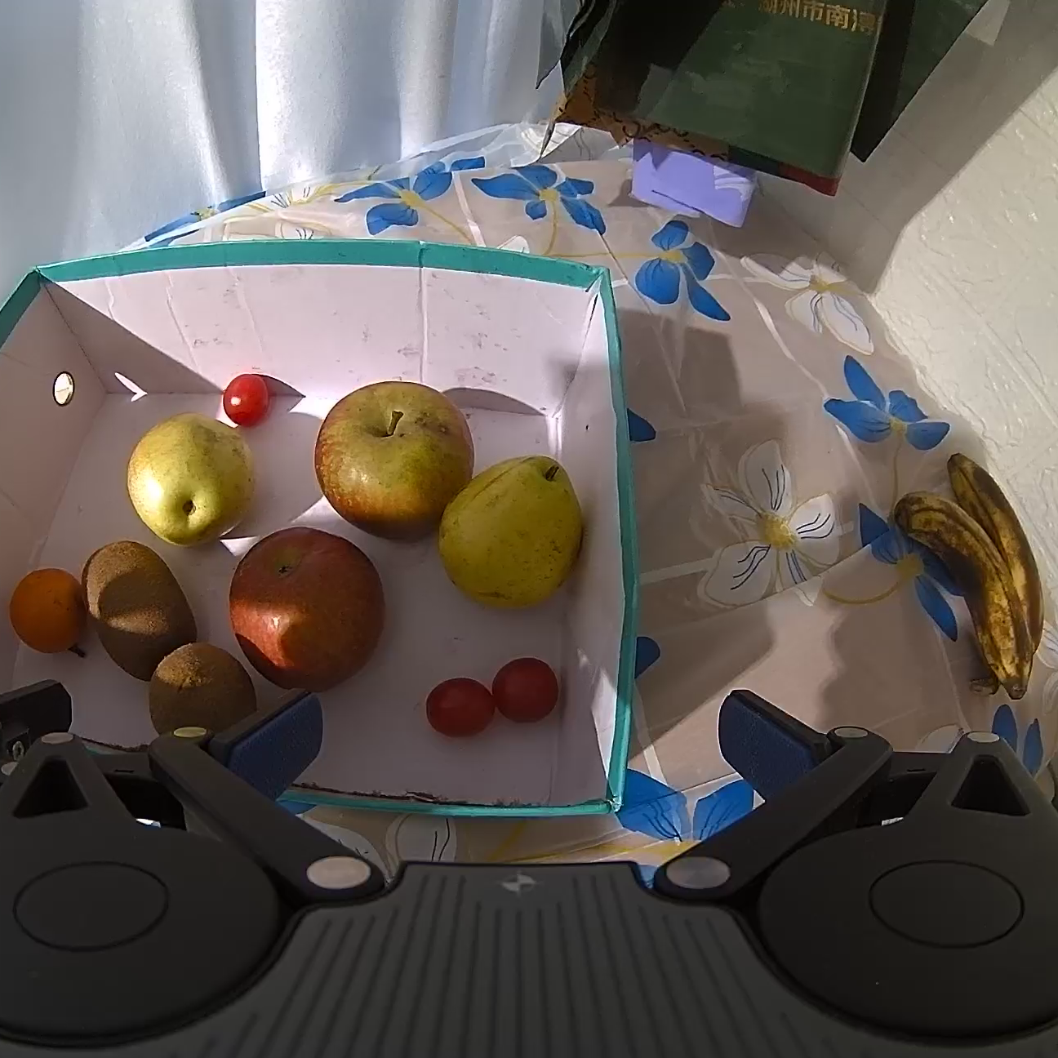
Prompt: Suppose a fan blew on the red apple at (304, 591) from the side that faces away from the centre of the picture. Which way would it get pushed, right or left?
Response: Right

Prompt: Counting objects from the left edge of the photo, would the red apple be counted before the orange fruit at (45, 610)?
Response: No

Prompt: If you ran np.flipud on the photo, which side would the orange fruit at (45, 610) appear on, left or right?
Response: Left

